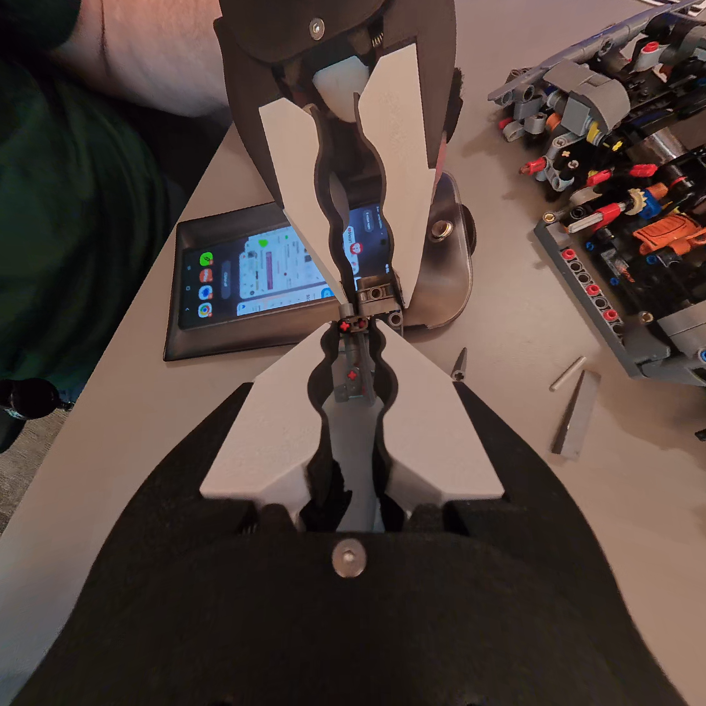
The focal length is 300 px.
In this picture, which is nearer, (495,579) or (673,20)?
(495,579)

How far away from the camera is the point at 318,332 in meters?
0.120

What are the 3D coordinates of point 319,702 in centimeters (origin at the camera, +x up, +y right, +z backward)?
(-4.3, -0.4, -3.6)

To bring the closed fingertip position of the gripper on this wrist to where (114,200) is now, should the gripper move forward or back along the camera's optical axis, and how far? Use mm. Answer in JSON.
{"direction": "forward", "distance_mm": 113}

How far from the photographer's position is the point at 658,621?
13.0 cm

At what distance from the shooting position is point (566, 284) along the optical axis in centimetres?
17.3

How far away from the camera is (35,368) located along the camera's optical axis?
0.796 ft

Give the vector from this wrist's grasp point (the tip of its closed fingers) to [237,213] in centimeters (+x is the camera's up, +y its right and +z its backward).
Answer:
(8.9, -8.7, -6.9)

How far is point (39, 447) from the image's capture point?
3.798 ft

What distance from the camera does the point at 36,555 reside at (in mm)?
200

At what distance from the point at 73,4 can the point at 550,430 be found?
444mm

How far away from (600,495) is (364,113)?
20.6 cm

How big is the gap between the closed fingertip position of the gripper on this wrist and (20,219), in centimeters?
24.2

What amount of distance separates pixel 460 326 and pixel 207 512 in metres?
0.160

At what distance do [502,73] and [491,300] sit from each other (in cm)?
17.8

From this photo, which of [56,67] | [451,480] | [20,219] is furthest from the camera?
[56,67]

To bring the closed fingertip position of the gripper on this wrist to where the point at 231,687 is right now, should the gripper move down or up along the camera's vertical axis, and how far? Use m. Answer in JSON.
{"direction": "down", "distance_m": 0.057}

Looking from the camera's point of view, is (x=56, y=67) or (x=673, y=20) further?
(x=56, y=67)

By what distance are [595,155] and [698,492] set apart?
0.172 metres

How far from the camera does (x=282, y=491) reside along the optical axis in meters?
0.065

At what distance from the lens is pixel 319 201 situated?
0.456 ft

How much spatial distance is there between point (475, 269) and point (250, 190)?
0.609 ft

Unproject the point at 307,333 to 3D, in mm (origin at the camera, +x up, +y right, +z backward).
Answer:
(12, -28, -185)

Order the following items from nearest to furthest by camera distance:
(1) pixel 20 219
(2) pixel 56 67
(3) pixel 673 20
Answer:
(3) pixel 673 20 → (1) pixel 20 219 → (2) pixel 56 67

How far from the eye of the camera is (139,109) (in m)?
0.325

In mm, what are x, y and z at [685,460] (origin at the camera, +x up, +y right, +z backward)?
(-51, 159, -142)

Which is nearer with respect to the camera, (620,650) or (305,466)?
(620,650)
